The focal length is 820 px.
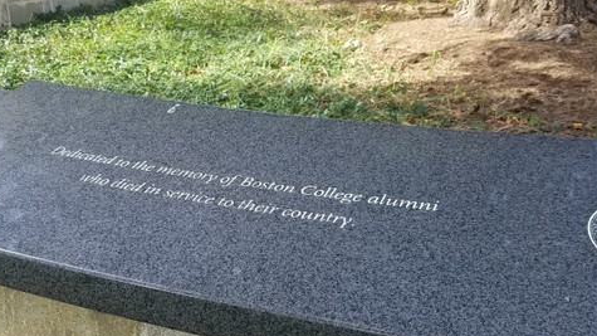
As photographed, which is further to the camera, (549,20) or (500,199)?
(549,20)

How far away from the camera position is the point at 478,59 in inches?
219

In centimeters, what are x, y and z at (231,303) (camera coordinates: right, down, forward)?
(-16, 32, 195)

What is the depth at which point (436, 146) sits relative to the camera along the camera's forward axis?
288 cm

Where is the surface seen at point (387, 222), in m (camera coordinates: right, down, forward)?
(0.25, 0.15, 2.32)

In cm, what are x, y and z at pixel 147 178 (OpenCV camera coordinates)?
(-48, 3, 260)

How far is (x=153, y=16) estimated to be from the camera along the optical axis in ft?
27.0

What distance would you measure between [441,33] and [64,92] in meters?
3.54

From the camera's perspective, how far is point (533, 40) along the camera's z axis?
5748 millimetres

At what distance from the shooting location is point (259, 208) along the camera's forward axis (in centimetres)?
240

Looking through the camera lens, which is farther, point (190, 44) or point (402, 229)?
point (190, 44)

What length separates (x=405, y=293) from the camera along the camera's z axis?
2.00m

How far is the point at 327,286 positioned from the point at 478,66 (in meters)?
3.72

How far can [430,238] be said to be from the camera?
7.36 feet

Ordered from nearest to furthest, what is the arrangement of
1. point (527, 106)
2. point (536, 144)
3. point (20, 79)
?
point (536, 144), point (527, 106), point (20, 79)

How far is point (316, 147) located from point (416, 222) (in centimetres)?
64

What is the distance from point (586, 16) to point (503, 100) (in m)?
1.54

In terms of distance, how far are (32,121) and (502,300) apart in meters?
1.89

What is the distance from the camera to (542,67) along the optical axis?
5293 mm

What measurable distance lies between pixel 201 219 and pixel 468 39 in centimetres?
406

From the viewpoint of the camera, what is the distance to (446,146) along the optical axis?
9.47 ft

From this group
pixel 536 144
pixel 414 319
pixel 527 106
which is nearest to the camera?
pixel 414 319

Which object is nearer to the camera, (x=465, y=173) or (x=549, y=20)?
(x=465, y=173)
